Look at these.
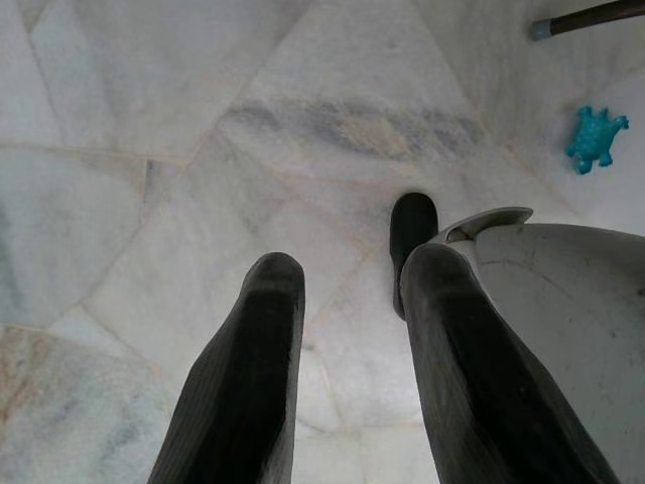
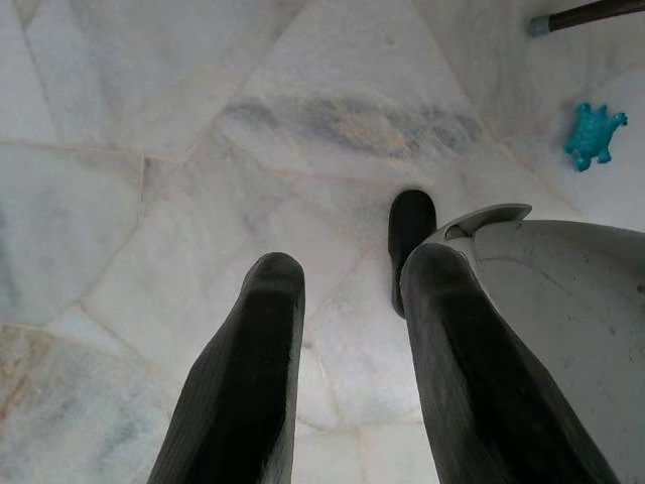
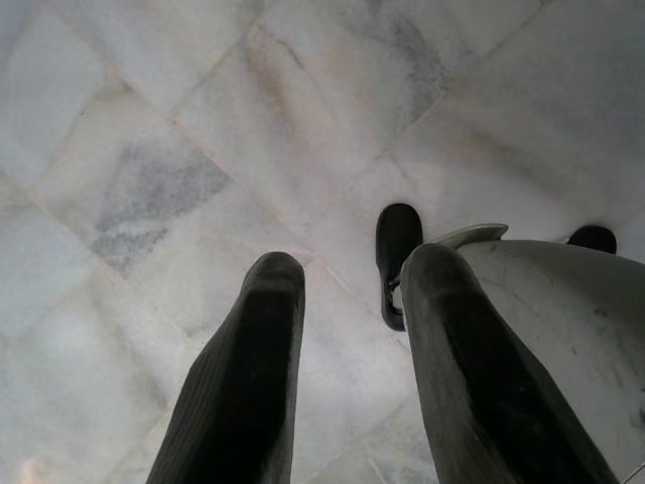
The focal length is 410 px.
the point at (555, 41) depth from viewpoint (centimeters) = 59.3
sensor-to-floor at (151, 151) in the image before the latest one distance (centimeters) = 64.7
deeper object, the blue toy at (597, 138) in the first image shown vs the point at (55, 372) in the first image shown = point at (55, 372) in the first image shown
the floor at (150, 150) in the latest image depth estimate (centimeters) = 64.4
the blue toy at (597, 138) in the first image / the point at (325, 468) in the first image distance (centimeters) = 65.9
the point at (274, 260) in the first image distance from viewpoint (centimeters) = 9.4
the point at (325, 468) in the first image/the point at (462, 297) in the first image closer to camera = point at (462, 297) in the first image
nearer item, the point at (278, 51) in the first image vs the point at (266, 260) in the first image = point at (266, 260) in the first image
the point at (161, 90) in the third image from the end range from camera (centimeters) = 63.8
